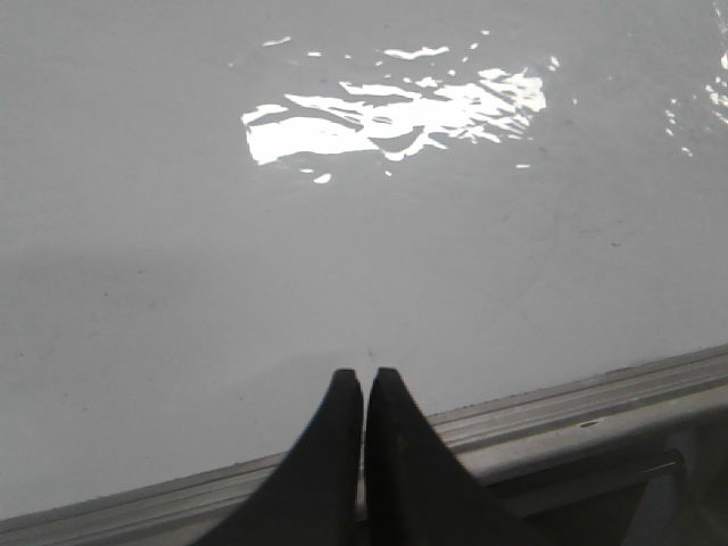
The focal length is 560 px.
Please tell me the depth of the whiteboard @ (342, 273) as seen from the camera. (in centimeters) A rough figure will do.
18 centimeters.
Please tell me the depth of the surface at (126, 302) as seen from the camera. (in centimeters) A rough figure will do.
17 centimeters.
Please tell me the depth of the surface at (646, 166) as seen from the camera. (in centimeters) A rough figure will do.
21 centimeters.
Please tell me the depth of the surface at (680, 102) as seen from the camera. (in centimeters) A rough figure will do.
21 centimeters.
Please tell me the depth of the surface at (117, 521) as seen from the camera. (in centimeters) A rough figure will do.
14 centimeters.
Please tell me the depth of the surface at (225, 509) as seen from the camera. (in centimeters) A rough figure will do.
14 centimeters.
